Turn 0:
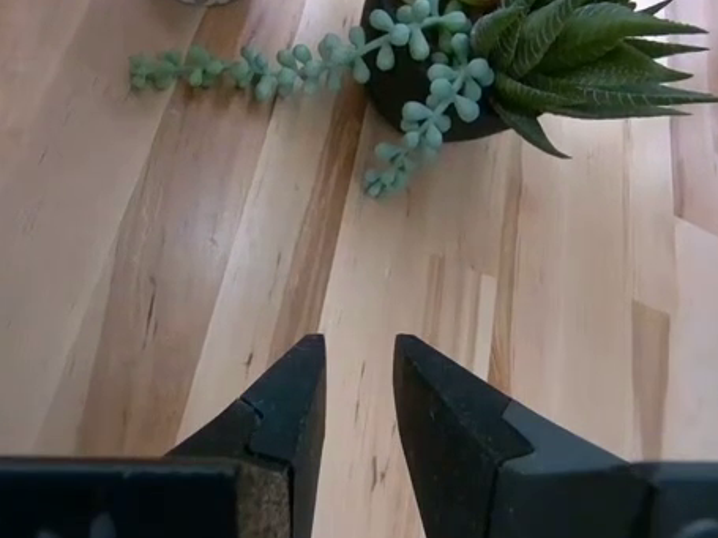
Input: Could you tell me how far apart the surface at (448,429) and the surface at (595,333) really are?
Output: About 9.4 in.
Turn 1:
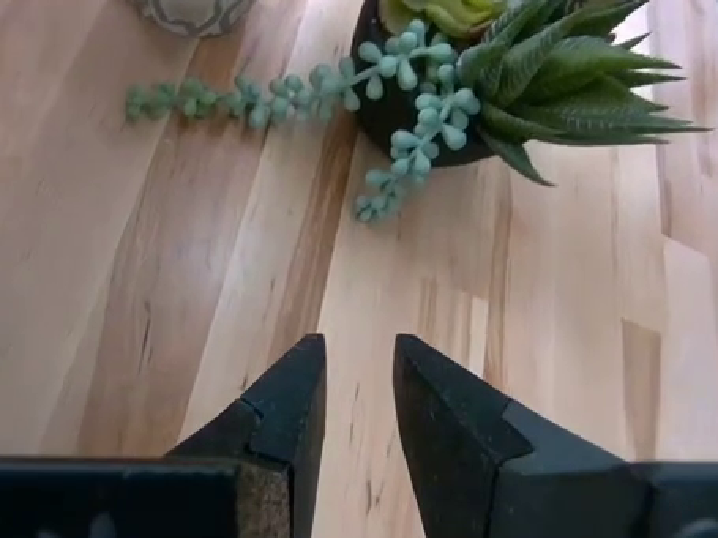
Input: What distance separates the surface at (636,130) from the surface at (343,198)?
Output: About 4.8 in.
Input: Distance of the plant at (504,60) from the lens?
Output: About 7.5 in.
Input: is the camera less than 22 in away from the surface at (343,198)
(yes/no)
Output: Yes.
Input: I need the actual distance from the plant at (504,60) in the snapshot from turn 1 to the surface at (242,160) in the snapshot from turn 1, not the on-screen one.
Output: About 4.6 in.
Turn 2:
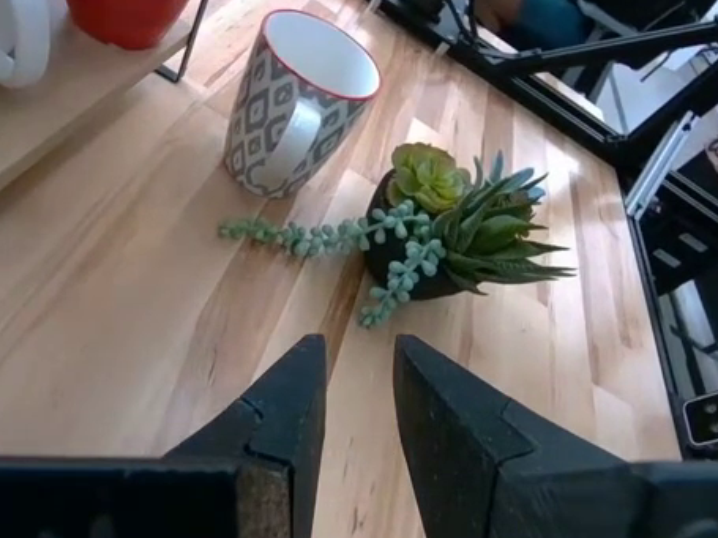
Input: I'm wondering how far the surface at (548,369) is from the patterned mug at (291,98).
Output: About 11.6 in.
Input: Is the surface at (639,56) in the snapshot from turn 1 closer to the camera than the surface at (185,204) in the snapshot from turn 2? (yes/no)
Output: Yes.
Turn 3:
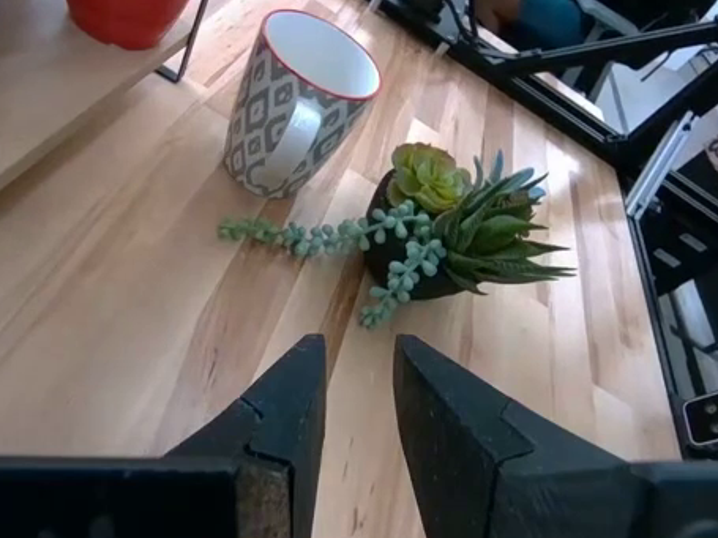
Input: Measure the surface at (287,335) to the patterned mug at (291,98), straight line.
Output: About 5.6 in.
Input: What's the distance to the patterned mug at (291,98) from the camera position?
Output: About 11.6 in.
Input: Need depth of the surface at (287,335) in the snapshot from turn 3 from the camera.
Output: About 12.4 in.
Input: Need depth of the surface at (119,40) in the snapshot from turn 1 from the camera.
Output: About 8.6 in.
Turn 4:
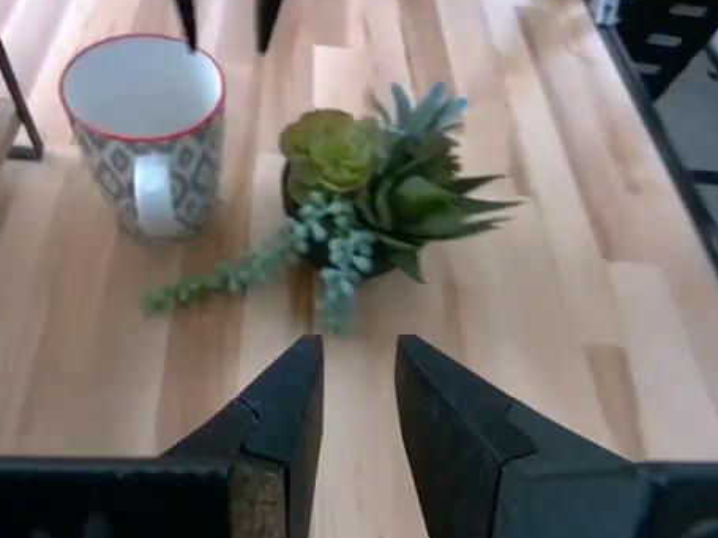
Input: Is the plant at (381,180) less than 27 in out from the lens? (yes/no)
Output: Yes.
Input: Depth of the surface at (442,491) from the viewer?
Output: About 3.1 in.
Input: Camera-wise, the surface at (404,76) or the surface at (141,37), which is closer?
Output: The surface at (141,37).
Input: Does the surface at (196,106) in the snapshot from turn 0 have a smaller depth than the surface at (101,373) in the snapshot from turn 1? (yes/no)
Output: No.
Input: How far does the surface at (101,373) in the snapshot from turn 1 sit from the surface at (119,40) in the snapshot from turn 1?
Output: About 5.8 in.
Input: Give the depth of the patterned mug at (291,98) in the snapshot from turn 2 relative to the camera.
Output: About 11.6 in.
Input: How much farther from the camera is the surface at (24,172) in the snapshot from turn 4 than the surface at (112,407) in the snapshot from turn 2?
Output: 4.0 in.
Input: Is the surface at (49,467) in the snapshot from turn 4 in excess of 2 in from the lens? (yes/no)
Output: No.
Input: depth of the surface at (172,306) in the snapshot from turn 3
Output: About 11.2 in.
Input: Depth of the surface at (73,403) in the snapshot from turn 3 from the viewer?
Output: About 9.0 in.
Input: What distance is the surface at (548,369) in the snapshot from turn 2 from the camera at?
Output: About 16.7 in.
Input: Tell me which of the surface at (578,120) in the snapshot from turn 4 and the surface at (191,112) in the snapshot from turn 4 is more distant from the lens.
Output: The surface at (578,120) in the snapshot from turn 4.
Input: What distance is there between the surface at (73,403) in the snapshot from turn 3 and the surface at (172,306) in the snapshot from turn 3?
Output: About 2.9 in.
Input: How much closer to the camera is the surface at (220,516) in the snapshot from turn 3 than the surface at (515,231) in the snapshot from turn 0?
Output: 9.6 in.
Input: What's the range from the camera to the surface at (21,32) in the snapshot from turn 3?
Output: About 11.0 in.
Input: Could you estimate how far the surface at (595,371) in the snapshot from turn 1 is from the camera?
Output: About 11.3 in.
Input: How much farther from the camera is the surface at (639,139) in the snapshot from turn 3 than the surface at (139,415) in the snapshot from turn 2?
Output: 19.6 in.
